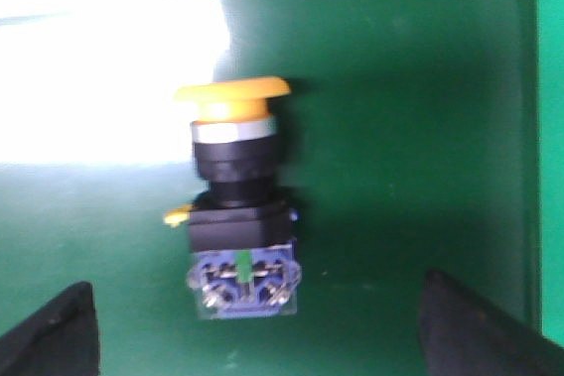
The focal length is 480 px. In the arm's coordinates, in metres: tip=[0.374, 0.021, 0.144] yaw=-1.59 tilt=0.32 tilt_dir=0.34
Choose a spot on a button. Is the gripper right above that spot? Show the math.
Button: pixel (237, 212)
Where the gripper would land: (279, 260)
Error right in the image ≈ -0.013 m
Error up in the image ≈ 0.019 m
Image right, in the arm's axes = (cos(yaw), sin(yaw)) = (cos(-1.59), sin(-1.59)) = (-0.019, -1.000)
Image up, in the arm's axes = (-sin(yaw), cos(yaw)) = (1.000, -0.019)
Move = error right × image right + error up × image up = -0.013 × (-0.019, -1.000) + 0.019 × (1.000, -0.019) = (0.019, 0.013) m
Goal = tip + move = (0.374, 0.021) + (0.019, 0.013) = (0.393, 0.034) m
Distance to move = √(0.019² + 0.013²) = 0.023 m
Lined up (within 0.02 m)? 0.023 ≥ 0.02, so no
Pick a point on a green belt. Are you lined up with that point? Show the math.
Green belt: pixel (415, 153)
Where the gripper would land: (279, 260)
Error right in the image ≈ 0.051 m
Error up in the image ≈ 0.037 m
Image right, in the arm's axes = (cos(yaw), sin(yaw)) = (cos(-1.59), sin(-1.59)) = (-0.019, -1.000)
Image up, in the arm's axes = (-sin(yaw), cos(yaw)) = (1.000, -0.019)
Move = error right × image right + error up × image up = 0.051 × (-0.019, -1.000) + 0.037 × (1.000, -0.019) = (0.036, -0.052) m
Goal = tip + move = (0.374, 0.021) + (0.036, -0.052) = (0.410, -0.031) m
Distance to move = √(0.036² + (-0.052)²) = 0.063 m
Lined up (within 0.02 m)? 0.063 ≥ 0.02, so no
